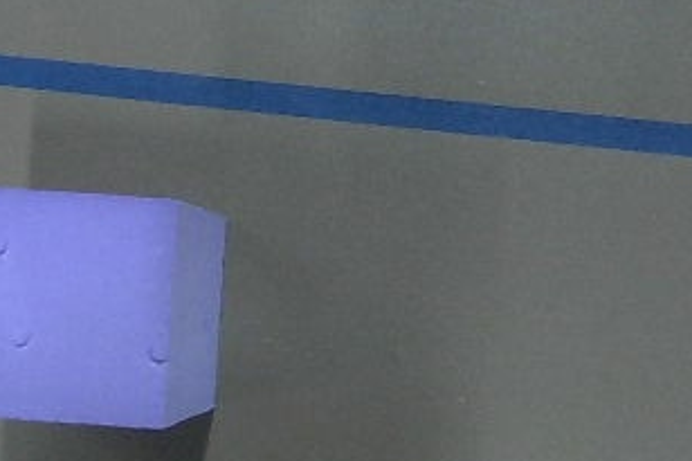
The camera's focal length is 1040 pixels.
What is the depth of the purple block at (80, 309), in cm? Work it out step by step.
Physical size ≈ 6.1 cm
Edge pixels: (73, 424), (88, 193)
Apparent size = sqrt((88 - 73)^2 + (424 - 193)^2) = 231 px
Depth = focal length * physical size / apparent size = 1040 * 6.1 / 231 = 27.5 cm
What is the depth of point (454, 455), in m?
0.326
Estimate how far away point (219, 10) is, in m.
0.335
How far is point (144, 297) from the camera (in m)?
0.271
